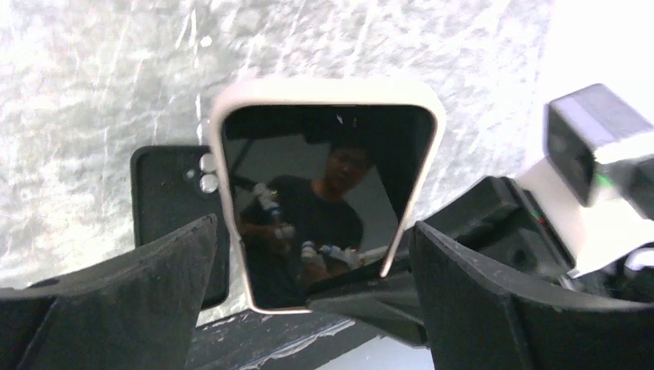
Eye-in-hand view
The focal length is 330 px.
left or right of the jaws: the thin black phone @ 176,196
left
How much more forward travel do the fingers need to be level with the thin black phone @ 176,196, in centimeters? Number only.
8.3
